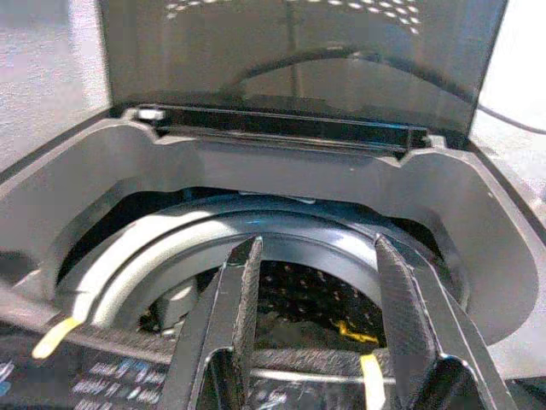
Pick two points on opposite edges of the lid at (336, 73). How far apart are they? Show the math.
Physical size ≈ 41.3 cm
Edge pixels: (110, 73), (484, 73)
Size in the image = 484 - 110 = 374 px
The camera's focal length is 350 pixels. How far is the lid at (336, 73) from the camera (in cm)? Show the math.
Depth = focal length × physical size / size in the image = 350 × 41.3 / 374 = 38.6 cm
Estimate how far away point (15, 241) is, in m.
0.26
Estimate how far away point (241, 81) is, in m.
0.39
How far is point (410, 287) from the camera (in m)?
0.08
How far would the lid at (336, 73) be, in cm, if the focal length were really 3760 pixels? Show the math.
Depth = focal length × physical size / size in the image = 3760 × 41.3 / 374 = 415.2 cm
